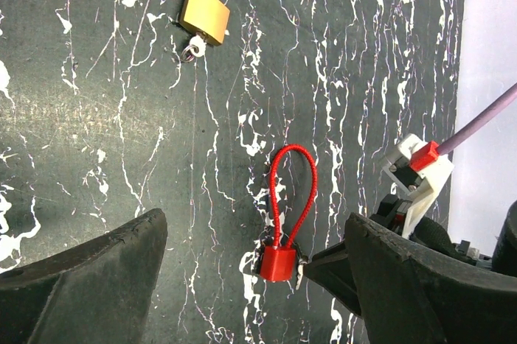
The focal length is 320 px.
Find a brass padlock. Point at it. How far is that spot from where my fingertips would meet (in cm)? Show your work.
Where the fingertips would meet: pixel (254, 217), depth ≈ 14.9 cm
Brass padlock: pixel (203, 18), depth ≈ 24.3 cm
Ahead = object depth - fingertip depth = 24.3 - 14.9 = 9.4 cm
Right of the fingertips ≈ -4.0 cm
Down from the fingertips ≈ -14.1 cm
Straight-line distance = √(ahead² + right² + down²) = √(9.4² + (-4.0)² + (-14.1)²) = 17.4 cm
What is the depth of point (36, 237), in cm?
19.4
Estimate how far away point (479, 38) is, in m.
0.644
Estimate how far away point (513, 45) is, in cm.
60.1
